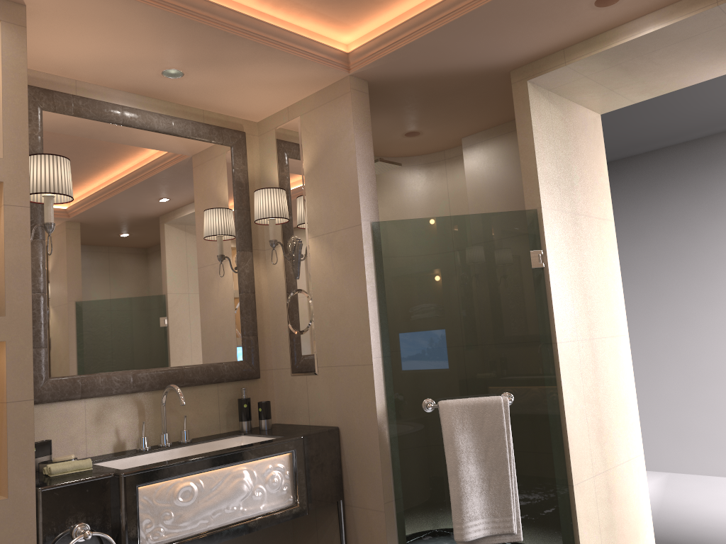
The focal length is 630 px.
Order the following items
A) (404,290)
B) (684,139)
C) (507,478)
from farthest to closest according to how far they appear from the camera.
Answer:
1. (404,290)
2. (684,139)
3. (507,478)

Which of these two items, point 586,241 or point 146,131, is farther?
point 586,241

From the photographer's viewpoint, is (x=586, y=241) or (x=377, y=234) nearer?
(x=586, y=241)

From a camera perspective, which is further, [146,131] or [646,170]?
[646,170]

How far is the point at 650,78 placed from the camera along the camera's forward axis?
3108 millimetres

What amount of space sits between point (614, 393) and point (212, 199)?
7.46ft

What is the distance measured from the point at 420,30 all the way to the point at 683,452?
4.15 metres

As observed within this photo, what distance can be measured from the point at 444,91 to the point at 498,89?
0.29 m

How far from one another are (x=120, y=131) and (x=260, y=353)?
1.28 meters

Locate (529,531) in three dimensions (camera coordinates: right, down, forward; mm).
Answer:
(1495, 2327, 5630)

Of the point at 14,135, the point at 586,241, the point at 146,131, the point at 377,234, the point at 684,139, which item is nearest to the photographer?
the point at 14,135

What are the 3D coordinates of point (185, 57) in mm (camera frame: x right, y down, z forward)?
(-753, -912, 2665)

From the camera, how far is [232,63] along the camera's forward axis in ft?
9.05

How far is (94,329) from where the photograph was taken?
8.81 ft

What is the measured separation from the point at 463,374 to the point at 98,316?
4.13 m

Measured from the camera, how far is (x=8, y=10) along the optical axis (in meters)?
2.15

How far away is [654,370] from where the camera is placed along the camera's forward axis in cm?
521

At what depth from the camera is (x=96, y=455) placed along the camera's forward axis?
8.65 ft

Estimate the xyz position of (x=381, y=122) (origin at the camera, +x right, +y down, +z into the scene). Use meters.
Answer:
(0.11, -0.87, 3.65)

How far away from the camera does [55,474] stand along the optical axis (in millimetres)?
2217

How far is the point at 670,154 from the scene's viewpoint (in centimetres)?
517

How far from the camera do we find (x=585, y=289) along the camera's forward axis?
314 cm

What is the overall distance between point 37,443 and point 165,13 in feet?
5.52
